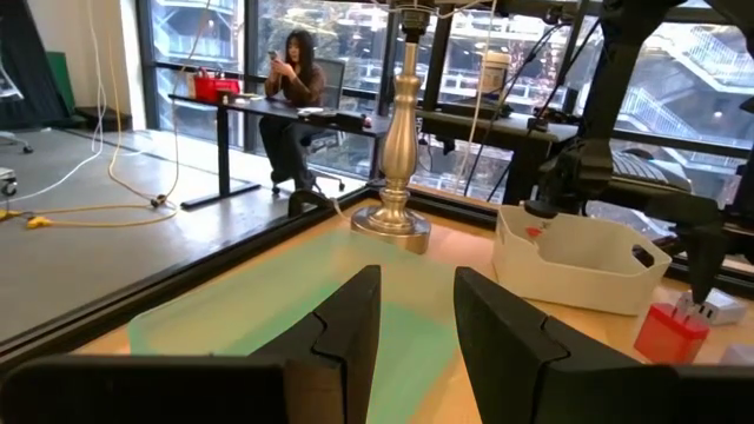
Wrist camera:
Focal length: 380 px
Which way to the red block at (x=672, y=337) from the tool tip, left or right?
right
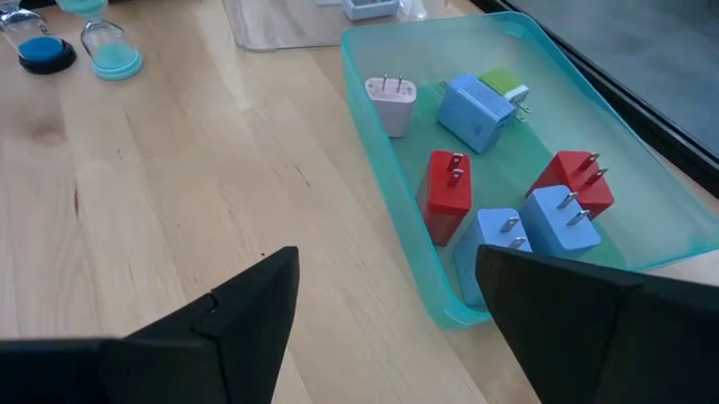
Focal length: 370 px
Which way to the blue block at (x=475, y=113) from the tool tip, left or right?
right
